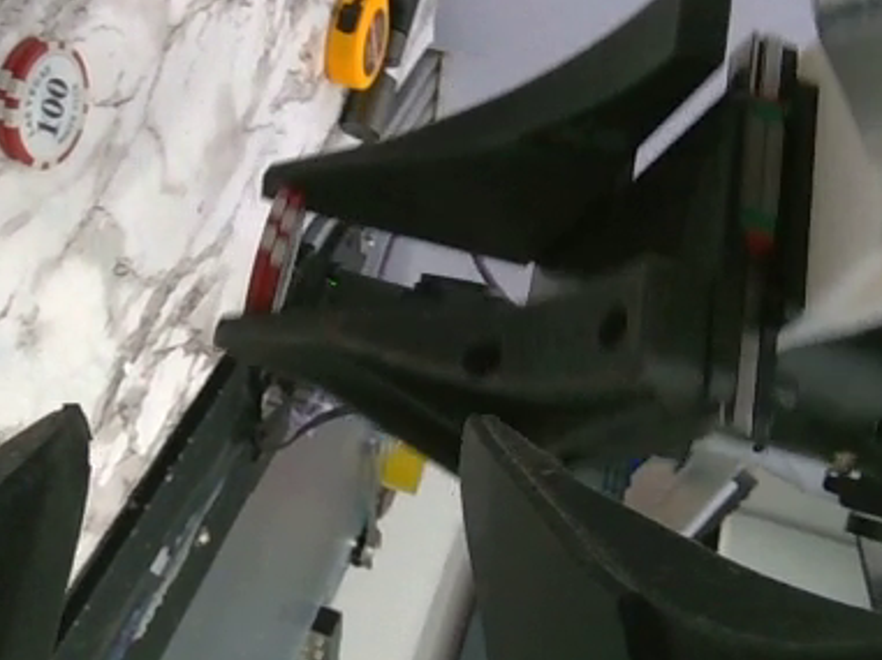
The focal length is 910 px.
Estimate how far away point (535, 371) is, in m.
0.182
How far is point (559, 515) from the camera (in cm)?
9.8
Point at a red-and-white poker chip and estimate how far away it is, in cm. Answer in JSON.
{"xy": [40, 91], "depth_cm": 27.5}
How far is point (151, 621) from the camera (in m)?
0.505
